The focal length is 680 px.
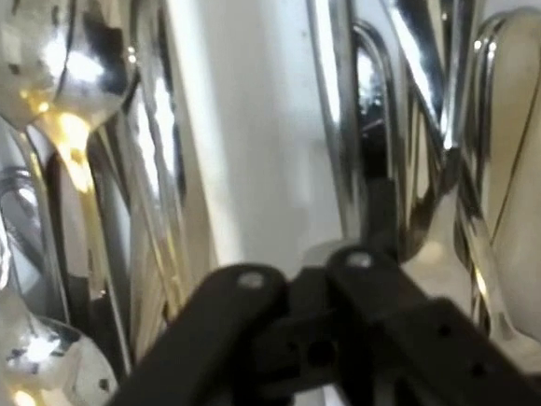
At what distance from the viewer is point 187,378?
97mm

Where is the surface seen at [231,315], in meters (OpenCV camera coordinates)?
(-0.006, 0.017, 0.110)

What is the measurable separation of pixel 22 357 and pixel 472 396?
6.05 inches

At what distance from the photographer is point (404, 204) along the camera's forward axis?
6.58 inches

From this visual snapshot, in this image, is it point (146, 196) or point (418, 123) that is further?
point (146, 196)

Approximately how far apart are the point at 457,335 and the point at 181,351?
39 mm

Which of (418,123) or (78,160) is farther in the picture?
(78,160)

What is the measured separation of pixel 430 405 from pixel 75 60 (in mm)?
122

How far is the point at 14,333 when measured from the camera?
0.204m

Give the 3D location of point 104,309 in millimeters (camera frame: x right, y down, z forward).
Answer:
(-43, 28, 199)

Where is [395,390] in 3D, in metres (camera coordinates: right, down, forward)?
(0.018, 0.027, 0.100)

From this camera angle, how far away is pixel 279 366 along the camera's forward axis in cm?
11.9

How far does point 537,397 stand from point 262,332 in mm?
47

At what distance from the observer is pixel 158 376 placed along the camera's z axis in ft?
0.324

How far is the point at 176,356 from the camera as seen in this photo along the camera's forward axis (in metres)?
0.102

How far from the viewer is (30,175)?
187 millimetres

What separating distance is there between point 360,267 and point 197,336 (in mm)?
31

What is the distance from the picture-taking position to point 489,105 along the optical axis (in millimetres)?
160

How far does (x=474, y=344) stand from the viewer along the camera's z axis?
90mm
